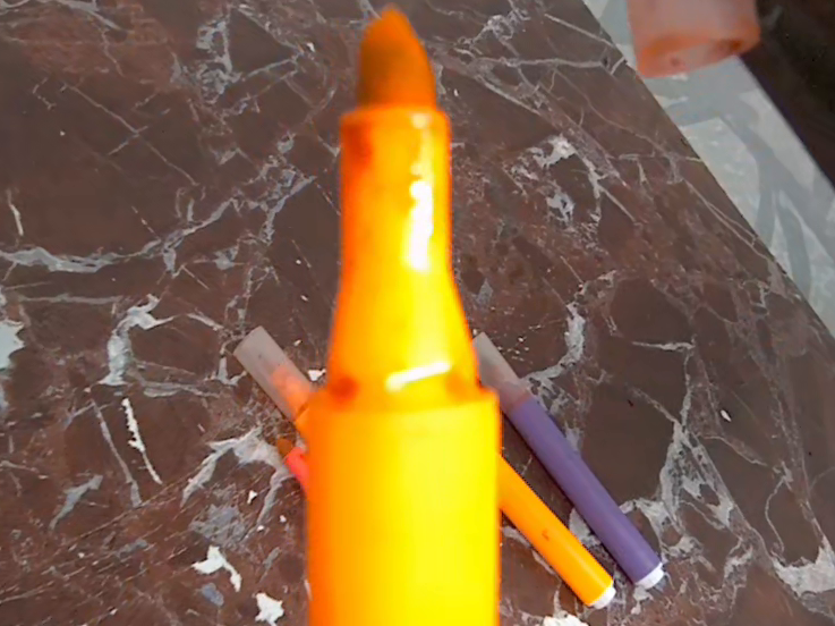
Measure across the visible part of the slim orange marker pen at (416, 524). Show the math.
True size ≈ 1.4 cm
Edges: (307, 527), (498, 522)
Size in the image = √((498 - 307)² + (527 - 522)²) = 191 px
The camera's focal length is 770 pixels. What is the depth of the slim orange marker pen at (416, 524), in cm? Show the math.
Depth = focal length · true size / size in the image = 770 · 1.4 / 191 = 5.6 cm
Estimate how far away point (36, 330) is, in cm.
26.8
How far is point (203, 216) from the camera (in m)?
0.33
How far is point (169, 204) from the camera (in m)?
0.33
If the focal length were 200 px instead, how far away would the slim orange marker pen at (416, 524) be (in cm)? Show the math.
Depth = focal length · true size / size in the image = 200 · 1.4 / 191 = 1.5 cm
